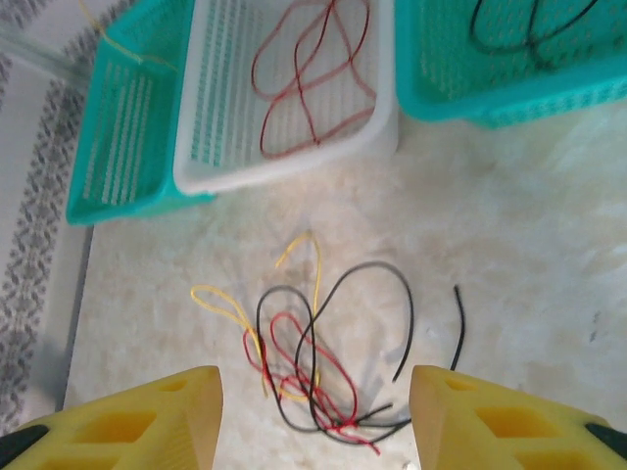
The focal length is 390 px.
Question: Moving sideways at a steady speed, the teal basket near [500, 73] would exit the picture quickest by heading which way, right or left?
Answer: right

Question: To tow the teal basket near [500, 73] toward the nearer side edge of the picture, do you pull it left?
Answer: no

